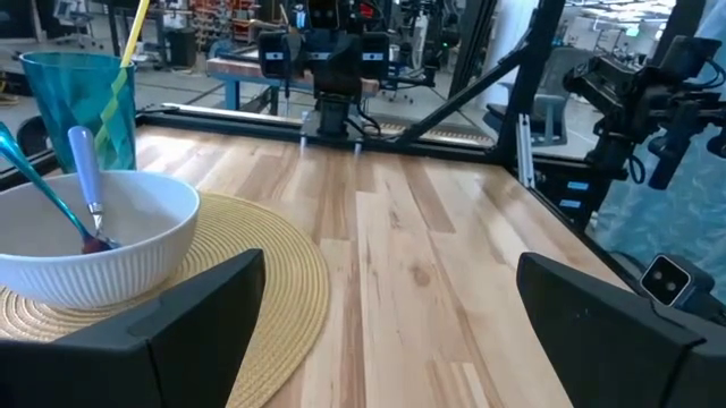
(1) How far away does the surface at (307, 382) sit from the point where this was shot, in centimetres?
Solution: 27.7 cm
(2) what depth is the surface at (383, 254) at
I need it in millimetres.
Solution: 442 mm
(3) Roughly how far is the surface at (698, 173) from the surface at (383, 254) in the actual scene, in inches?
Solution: 49.9 in
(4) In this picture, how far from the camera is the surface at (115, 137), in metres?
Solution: 0.396 m
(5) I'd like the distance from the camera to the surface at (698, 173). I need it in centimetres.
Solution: 115.6 cm
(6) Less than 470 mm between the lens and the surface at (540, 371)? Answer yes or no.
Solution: yes
